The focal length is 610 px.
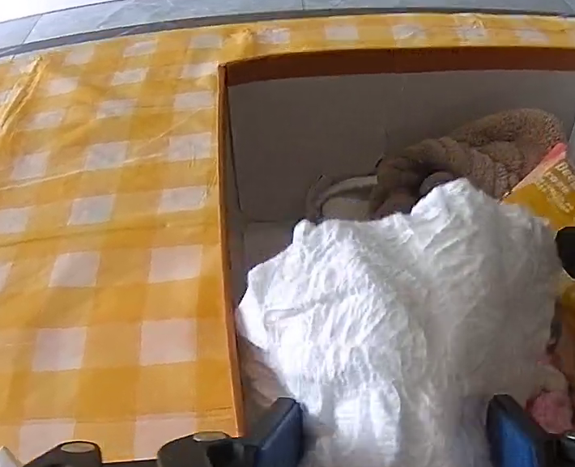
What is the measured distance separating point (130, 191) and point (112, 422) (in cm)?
16.9

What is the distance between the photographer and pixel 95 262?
35.1cm

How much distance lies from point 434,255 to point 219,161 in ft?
0.376

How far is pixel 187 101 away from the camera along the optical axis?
1.531 feet

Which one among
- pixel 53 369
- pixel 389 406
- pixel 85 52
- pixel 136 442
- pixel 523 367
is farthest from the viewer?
pixel 85 52

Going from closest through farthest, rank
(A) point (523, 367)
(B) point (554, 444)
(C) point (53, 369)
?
(B) point (554, 444) → (A) point (523, 367) → (C) point (53, 369)

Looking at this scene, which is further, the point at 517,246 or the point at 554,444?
the point at 517,246

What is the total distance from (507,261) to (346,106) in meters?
0.181

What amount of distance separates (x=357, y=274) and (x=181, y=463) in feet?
0.206

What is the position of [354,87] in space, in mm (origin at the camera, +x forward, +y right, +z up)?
(301, 33, 75)

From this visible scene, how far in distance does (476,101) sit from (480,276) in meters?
0.200

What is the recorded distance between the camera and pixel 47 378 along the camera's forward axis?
0.296 meters

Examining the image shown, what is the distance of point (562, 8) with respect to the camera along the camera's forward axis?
1532mm

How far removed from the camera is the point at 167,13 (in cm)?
153.3

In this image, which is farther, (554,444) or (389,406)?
(389,406)

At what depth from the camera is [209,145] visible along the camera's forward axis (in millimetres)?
425

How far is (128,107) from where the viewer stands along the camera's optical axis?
1.537 feet

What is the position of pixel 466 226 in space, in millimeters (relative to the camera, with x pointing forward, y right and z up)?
(146, 44, 2)

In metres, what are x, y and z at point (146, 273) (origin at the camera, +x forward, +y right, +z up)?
(0.344, -0.082, -0.022)

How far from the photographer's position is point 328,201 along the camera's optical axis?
1.139 feet

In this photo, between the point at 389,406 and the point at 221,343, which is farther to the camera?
the point at 221,343

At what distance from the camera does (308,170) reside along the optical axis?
33.6cm

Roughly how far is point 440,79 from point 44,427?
26.9 cm
